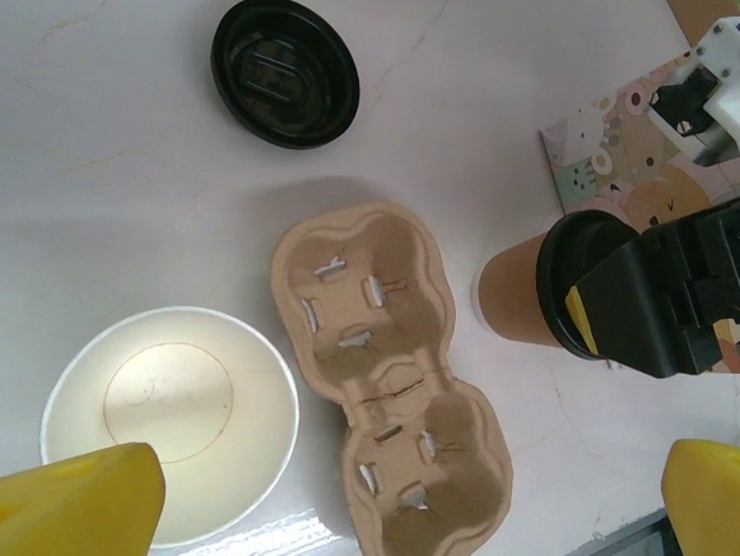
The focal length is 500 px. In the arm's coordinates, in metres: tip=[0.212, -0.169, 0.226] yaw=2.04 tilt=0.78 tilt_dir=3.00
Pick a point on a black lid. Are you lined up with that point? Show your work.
Black lid: pixel (284, 72)
Going straight down, the gripper lands at: (228, 402)
Offset right in the image ≈ 0.023 m
Offset up in the image ≈ 0.197 m
Image right, in the arm's axes = (cos(yaw), sin(yaw)) = (cos(2.04), sin(2.04)) = (-0.452, 0.892)
Image up, in the arm's axes = (-sin(yaw), cos(yaw)) = (-0.892, -0.452)
Move = offset right × image right + offset up × image up = 0.023 × (-0.452, 0.892) + 0.197 × (-0.892, -0.452) = (-0.186, -0.069) m
New position = tip + move = (0.212, -0.169) + (-0.186, -0.069) = (0.026, -0.238) m
Length of the move = √((-0.186)² + (-0.069)²) = 0.198 m
Lined up (within 0.02 m)? 0.198 ≥ 0.02, so no
